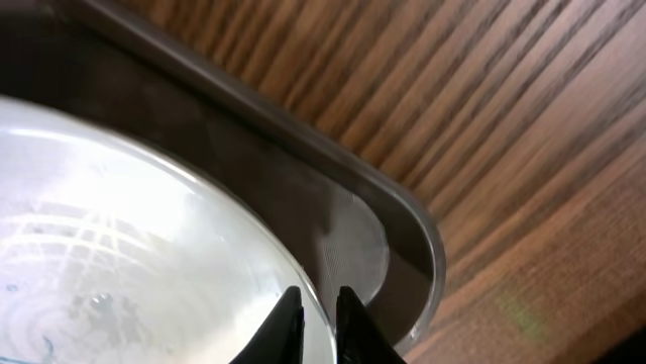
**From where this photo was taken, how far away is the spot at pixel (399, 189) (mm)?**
Its depth is about 107 millimetres.

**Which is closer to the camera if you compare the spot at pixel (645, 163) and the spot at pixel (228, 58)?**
The spot at pixel (228, 58), I think.

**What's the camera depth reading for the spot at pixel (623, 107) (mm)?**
Maybe 99 millimetres.

